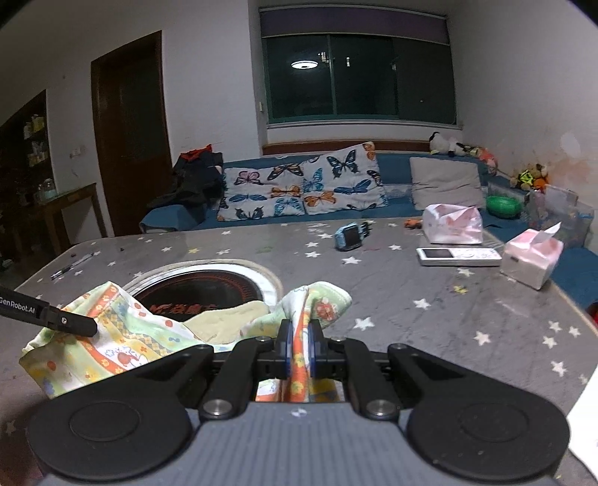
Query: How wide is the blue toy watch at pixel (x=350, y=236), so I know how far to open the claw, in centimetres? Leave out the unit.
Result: 4.9
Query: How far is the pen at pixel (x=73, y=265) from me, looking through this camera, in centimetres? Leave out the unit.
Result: 55.5
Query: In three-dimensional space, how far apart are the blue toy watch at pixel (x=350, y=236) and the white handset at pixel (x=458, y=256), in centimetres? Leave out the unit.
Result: 20.1
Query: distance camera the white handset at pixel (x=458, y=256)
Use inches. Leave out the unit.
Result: 16.4
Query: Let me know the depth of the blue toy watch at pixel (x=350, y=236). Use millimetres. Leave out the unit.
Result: 503
